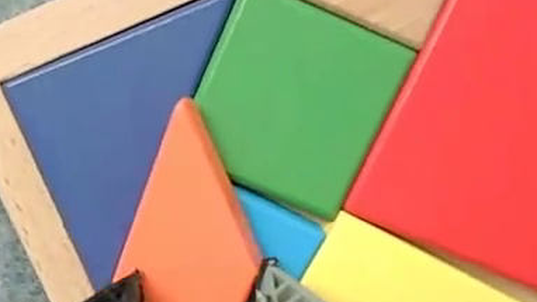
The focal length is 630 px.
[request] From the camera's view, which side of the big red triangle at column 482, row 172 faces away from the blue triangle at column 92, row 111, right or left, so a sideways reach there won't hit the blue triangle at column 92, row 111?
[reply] Right
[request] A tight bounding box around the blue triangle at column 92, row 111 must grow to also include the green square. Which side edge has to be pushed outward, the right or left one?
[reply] Right
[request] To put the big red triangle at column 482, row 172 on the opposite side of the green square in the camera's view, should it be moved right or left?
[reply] Left
